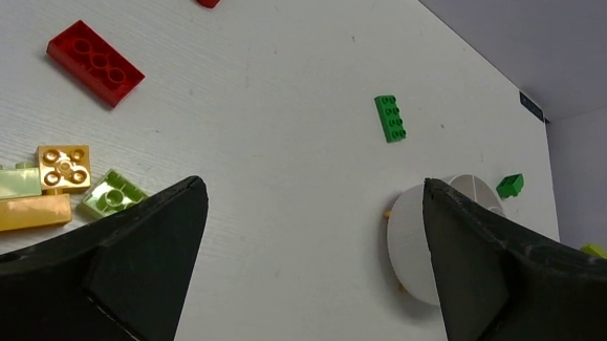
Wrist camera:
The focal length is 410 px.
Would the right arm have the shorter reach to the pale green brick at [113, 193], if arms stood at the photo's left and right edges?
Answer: no
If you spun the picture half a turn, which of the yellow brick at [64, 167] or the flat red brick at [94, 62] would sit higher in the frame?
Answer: the yellow brick
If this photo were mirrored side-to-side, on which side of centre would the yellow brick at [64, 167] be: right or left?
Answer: right
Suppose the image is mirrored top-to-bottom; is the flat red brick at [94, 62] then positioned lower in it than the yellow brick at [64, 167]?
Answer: yes
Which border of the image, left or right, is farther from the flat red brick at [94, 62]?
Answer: right
